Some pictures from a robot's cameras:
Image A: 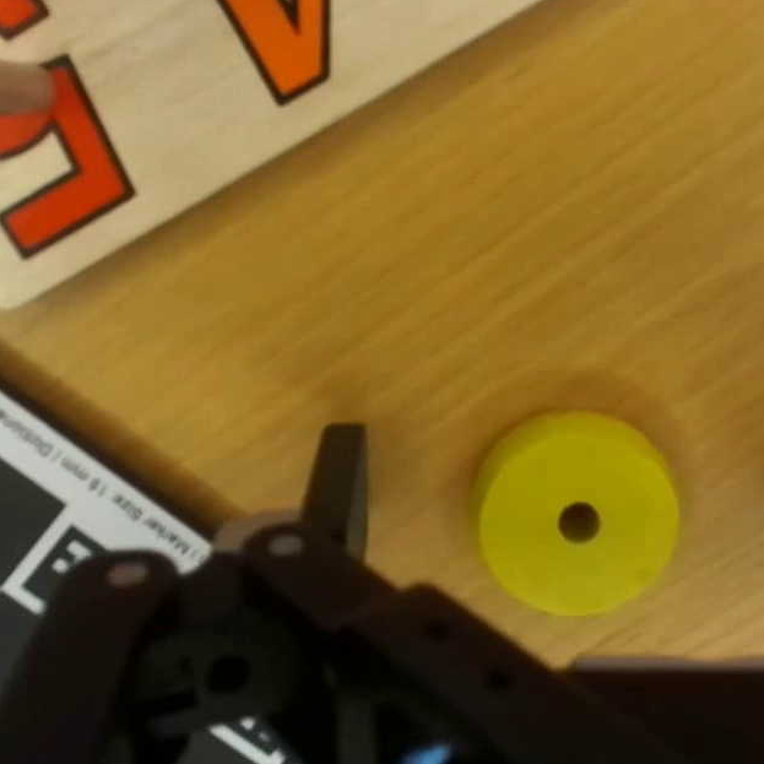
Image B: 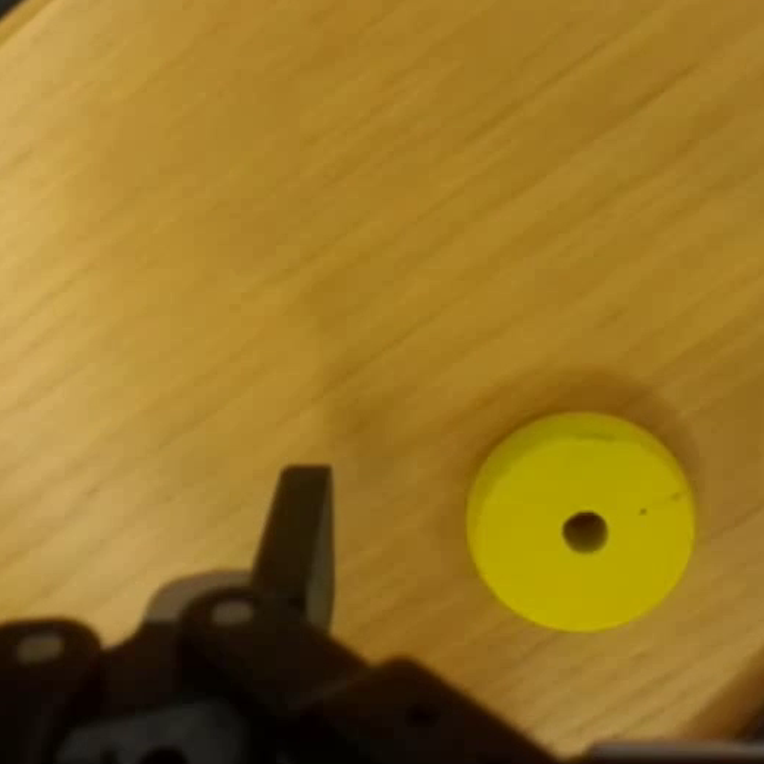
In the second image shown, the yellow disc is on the right.
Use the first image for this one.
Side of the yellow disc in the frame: right.
